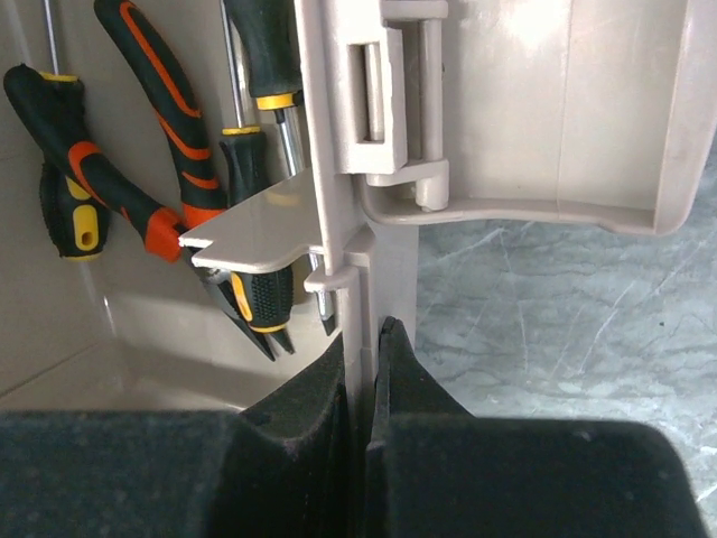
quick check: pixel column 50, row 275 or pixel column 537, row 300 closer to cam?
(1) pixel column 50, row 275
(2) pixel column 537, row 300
(2)
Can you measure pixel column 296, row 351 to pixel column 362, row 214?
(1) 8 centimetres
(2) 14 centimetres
(2)
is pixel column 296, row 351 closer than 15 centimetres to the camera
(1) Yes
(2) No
(2)
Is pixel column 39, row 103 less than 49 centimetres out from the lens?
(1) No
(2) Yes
(2)
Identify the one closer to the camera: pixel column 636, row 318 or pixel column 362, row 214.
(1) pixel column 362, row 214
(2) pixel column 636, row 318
(1)
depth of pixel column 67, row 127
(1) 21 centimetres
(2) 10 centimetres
(1)
